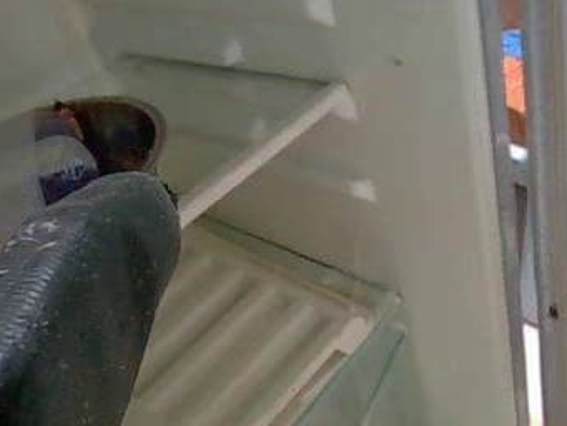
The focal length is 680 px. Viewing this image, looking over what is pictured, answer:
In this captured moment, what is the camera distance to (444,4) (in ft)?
1.06

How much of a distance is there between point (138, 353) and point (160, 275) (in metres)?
0.01

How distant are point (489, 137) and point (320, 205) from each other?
158 mm

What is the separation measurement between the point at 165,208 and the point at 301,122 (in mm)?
288

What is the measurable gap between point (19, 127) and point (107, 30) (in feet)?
0.52

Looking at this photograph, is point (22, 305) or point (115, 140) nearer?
point (22, 305)

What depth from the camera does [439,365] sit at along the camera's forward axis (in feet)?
1.73

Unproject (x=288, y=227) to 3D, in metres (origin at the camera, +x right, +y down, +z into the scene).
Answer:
(0.005, 0.011, 0.534)

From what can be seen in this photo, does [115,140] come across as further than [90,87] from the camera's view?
No

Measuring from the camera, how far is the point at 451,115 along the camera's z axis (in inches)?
14.39

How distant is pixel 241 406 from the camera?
435 millimetres

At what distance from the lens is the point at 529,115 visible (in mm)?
340

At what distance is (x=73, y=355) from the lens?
7.1 cm

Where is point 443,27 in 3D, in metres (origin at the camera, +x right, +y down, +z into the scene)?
(0.081, -0.094, 0.332)

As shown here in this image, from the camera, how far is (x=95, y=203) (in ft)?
0.28

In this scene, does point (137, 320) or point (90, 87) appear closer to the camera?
point (137, 320)

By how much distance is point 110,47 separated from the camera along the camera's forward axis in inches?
20.68

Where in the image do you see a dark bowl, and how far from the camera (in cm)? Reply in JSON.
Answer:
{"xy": [125, 132], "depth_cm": 36.9}
